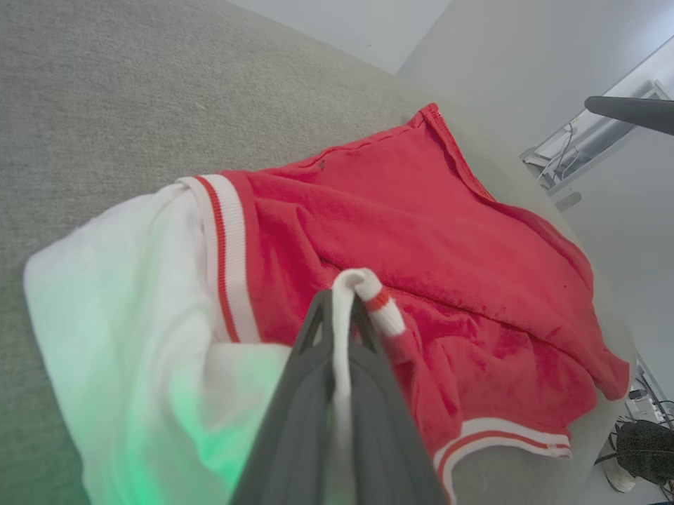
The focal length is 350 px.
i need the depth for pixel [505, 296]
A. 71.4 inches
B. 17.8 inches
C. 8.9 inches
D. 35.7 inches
C
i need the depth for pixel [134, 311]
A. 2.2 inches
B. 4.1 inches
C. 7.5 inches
B
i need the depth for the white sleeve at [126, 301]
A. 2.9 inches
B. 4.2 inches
B
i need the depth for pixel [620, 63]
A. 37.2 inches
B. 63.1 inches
A
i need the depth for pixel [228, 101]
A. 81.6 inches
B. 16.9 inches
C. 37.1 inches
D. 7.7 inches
D
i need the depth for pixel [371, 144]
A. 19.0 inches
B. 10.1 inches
B
